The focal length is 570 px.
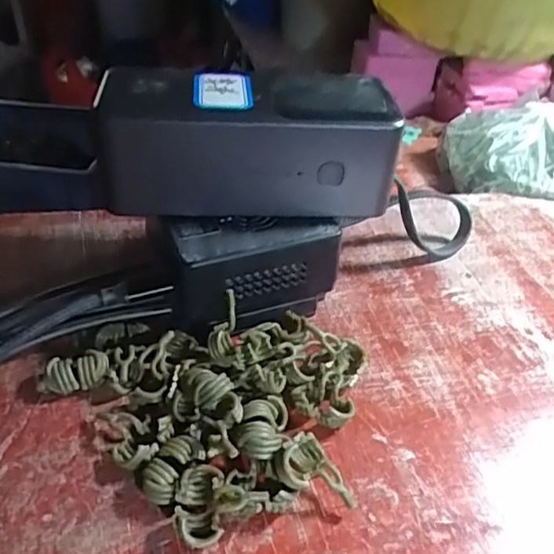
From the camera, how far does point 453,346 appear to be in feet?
0.900

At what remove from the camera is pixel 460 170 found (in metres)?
0.413

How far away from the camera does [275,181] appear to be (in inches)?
9.59

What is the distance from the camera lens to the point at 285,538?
0.196 meters

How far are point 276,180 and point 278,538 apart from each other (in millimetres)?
140

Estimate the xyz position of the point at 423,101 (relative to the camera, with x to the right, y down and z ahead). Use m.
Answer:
(0.138, -0.166, 0.534)

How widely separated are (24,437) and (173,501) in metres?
0.067

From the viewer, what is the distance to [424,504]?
210mm

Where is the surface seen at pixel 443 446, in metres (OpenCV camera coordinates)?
(0.068, 0.069, 0.230)

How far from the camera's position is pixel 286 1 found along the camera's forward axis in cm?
71.8

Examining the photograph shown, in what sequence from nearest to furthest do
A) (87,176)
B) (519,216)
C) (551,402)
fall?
(551,402), (519,216), (87,176)

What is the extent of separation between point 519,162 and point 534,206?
0.035m

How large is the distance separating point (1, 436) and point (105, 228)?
14.6 cm

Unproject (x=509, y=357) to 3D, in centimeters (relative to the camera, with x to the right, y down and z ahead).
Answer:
(11.2, 3.9, 27.1)

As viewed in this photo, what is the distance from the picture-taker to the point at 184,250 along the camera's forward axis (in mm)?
237

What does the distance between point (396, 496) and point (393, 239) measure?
0.539 ft

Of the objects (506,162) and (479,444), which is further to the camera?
(506,162)

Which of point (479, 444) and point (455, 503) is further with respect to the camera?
point (479, 444)

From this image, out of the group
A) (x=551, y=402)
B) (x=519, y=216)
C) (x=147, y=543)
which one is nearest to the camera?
(x=147, y=543)

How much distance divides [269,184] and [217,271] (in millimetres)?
44

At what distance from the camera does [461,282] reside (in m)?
0.311

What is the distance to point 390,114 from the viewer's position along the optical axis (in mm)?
239

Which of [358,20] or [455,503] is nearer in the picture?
[455,503]
